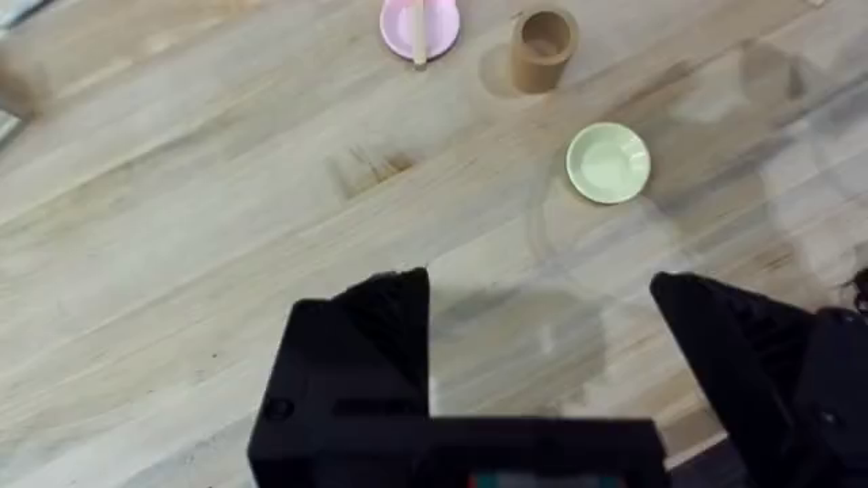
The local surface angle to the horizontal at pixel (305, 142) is 0°.
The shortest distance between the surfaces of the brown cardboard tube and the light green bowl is 5.0 centimetres.
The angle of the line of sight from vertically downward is 8°.
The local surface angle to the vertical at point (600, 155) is 89°.
